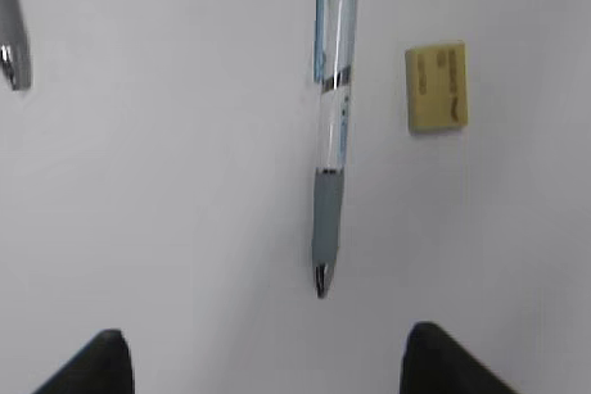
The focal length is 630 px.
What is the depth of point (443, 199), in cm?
26.6
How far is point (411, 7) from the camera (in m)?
0.247
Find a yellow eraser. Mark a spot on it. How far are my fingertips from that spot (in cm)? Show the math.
Where the fingertips would meet: pixel (271, 375), depth ≈ 12.1 cm
Yellow eraser: pixel (436, 68), depth ≈ 24.3 cm
Ahead = object depth − fingertip depth = 24.3 − 12.1 = 12.2 cm
Right of the fingertips ≈ 6.2 cm
Down from the fingertips ≈ -9.3 cm
Total distance = √(ahead² + right² + down²) = √(12.2² + 6.2² + (-9.3)²) = 16.5 cm
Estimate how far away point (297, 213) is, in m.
0.263
